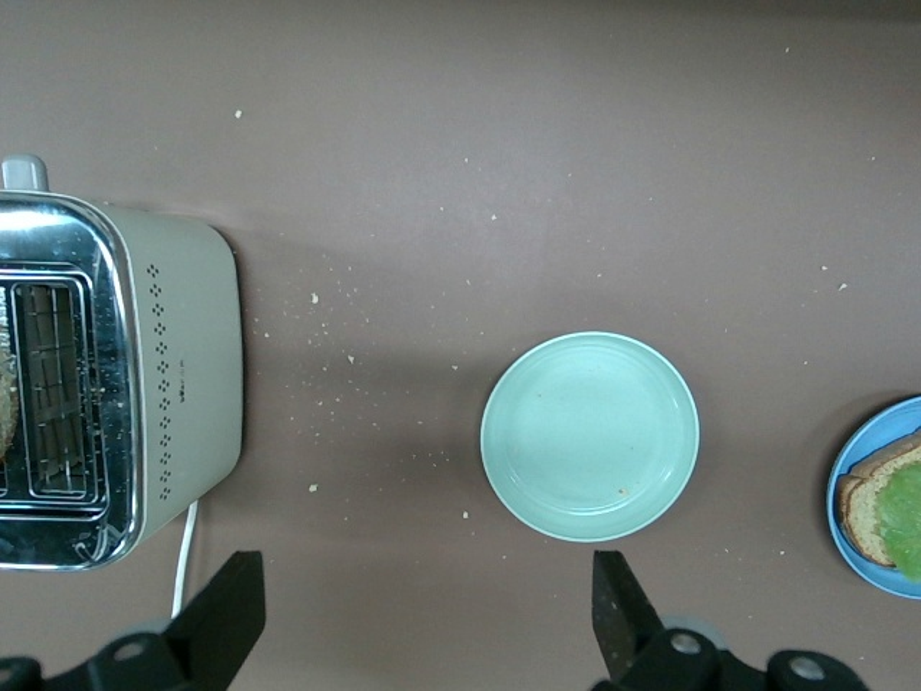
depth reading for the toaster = 34.5 cm
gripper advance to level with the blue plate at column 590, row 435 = 35.4 cm
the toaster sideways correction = 20.3 cm to the left
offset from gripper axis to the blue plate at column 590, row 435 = 12.7 cm to the right, 4.7 cm down
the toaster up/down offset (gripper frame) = 5.4 cm up
